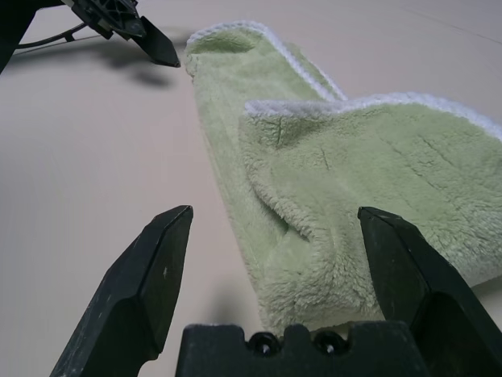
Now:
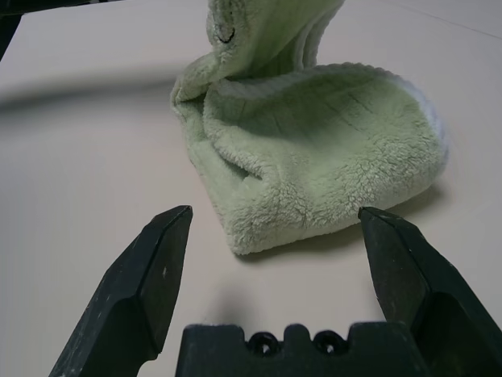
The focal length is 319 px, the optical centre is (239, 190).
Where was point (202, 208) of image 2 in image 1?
[223, 249]
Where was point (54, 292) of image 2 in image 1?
[44, 349]
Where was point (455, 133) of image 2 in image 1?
out of view
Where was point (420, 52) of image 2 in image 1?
[464, 73]
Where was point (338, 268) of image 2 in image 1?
hidden
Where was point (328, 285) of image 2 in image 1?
hidden
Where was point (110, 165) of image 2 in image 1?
[120, 187]
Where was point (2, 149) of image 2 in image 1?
[4, 159]
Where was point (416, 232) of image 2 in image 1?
on the gripper
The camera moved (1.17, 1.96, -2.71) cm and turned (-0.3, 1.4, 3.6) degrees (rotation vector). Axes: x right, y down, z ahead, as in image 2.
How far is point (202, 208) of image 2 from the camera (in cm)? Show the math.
Same point in image 1: (223, 249)
Lens distortion: small
Corrected for the turn = (223, 249) rotated by (0.3, -1.4, -3.6) degrees = (219, 248)
Disparity in y = 248 - 208 = 40 px
Pixels from centre = 248 - 190 = 58 px
Depth = (focal length * move down - pixels from centre * move ahead) / disparity = (319 * 1.96 - 58 * (-2.71)) / 40 = (625.24 - (-157.18)) / 40 = 782.42 / 40 = 19.6 cm
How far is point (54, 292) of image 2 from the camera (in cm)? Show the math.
Same point in image 1: (44, 349)
Lens distortion: small
Corrected for the turn = (44, 349) rotated by (0.3, -1.4, -3.6) degrees = (44, 362)
Disparity in y = 362 - 292 = 70 px
Pixels from centre = 362 - 190 = 172 px
Depth = (focal length * move down - pixels from centre * move ahead) / disparity = (319 * 1.96 - 172 * (-2.71)) / 70 = (625.24 - (-466.12)) / 70 = 1091.36 / 70 = 15.6 cm
